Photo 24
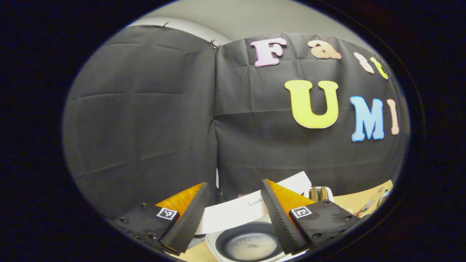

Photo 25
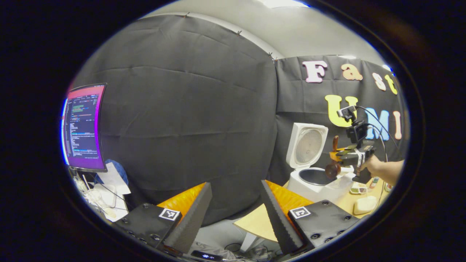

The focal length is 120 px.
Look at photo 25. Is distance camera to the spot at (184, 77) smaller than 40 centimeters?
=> No.
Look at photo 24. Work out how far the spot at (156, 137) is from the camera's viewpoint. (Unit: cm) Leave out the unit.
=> 55.6
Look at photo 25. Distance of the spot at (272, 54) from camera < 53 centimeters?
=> No.
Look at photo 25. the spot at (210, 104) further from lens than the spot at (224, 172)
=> No.
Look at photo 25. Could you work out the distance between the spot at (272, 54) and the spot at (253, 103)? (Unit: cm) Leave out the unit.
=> 113.4
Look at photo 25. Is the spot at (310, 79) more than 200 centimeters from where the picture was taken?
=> No.
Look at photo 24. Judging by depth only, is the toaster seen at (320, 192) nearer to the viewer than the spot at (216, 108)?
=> Yes.
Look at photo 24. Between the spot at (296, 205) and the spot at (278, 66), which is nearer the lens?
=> spot at (296, 205)
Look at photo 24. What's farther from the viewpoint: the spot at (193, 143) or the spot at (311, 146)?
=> spot at (193, 143)
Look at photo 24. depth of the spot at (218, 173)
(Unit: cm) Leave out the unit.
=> 91.7
